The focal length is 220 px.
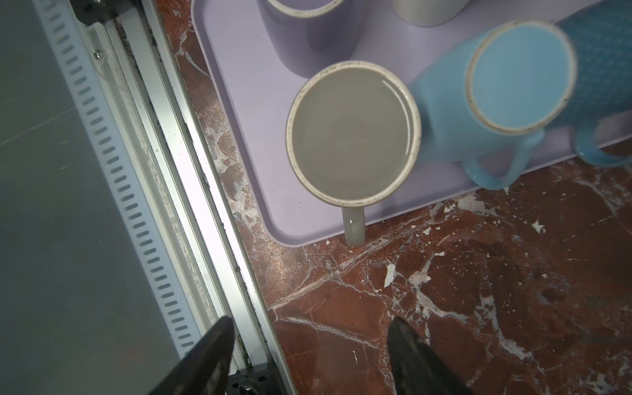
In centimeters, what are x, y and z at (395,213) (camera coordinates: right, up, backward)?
(9.0, -1.4, -22.9)

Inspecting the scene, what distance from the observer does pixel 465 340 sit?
0.254m

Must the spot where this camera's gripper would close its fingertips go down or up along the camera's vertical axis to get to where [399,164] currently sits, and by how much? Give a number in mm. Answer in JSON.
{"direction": "up", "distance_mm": 69}

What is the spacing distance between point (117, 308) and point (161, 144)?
20.8 cm

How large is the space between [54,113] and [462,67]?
16.06 inches

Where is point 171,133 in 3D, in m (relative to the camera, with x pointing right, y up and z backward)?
(-0.155, 0.070, -0.253)

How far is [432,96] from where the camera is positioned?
0.149 meters

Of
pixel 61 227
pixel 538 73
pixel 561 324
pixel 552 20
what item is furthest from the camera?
pixel 61 227

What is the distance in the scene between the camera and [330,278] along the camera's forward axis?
0.259 meters

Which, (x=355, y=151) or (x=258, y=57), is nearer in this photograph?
(x=355, y=151)

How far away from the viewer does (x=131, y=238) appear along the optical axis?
0.272 meters

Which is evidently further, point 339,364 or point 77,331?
point 77,331

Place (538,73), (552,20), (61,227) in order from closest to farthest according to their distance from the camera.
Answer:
(538,73) → (552,20) → (61,227)

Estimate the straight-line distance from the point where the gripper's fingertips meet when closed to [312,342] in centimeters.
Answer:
21.0

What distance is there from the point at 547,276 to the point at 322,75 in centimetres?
30.8

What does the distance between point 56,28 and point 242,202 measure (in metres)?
0.273

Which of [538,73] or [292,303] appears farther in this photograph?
[292,303]

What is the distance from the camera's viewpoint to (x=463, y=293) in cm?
24.8

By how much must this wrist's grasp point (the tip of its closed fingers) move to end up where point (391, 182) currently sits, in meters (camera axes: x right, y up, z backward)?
(0.048, 0.059, -0.032)

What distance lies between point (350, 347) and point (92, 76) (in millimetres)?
418

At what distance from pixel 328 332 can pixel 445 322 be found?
0.444 ft

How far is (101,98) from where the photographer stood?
0.253 m

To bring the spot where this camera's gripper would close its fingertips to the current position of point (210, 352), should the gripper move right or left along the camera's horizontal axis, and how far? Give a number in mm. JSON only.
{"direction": "left", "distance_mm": 31}

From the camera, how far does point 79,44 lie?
0.810ft

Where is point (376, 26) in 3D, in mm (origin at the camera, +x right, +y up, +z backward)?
(67, 159, -218)

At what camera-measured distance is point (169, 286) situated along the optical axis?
0.903 ft

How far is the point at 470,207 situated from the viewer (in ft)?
0.772
